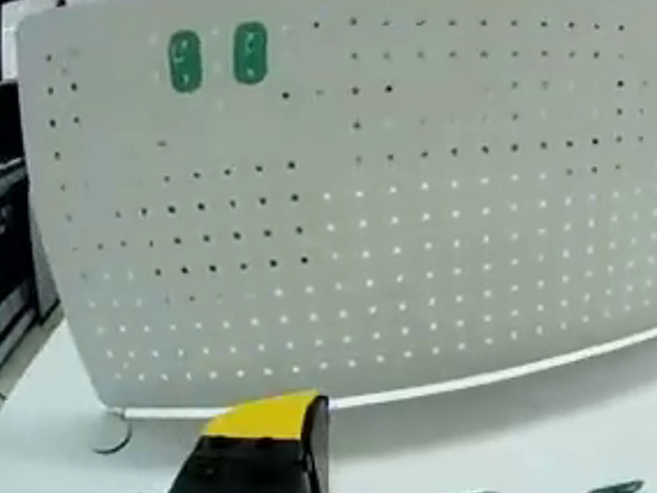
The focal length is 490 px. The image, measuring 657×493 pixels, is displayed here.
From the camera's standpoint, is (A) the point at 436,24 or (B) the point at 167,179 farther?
(B) the point at 167,179

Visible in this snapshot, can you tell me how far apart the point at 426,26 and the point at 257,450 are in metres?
0.33

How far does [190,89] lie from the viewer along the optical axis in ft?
1.15

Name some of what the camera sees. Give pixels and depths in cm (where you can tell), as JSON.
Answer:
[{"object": "upright perforated mounting plate", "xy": [417, 181], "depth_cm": 37.9}, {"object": "white tabletop", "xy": [24, 491]}]

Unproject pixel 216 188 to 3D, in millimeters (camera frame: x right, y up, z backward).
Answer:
(-90, 41, -378)

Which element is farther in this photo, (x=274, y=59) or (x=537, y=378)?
(x=537, y=378)

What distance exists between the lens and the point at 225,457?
0.09 meters

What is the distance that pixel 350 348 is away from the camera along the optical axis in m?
0.43

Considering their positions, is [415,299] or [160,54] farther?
[415,299]

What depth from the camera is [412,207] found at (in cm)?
38.6

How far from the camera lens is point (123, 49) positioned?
0.34 meters

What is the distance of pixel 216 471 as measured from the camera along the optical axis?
80 millimetres

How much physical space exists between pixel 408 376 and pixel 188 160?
0.27 metres

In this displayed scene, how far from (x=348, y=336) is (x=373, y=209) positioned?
0.386ft

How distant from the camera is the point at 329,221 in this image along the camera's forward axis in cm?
38.9

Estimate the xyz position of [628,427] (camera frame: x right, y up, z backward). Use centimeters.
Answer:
(23.9, -16.7, -34.4)

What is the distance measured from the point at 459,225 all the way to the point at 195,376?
280 millimetres

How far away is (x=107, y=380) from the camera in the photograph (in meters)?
0.45
